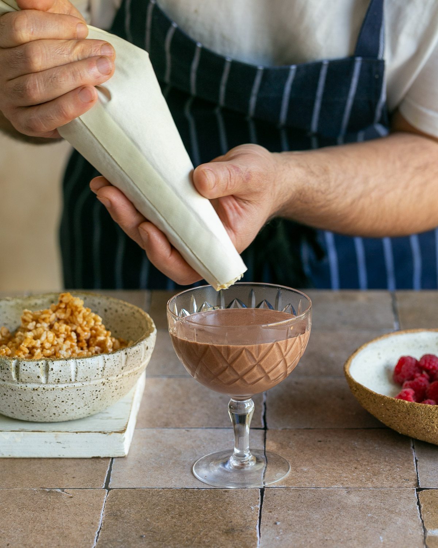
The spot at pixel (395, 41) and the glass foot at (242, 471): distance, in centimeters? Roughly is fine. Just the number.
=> 44
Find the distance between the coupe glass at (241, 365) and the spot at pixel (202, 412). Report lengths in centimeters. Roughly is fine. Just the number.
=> 13
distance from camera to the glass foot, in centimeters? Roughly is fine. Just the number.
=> 65
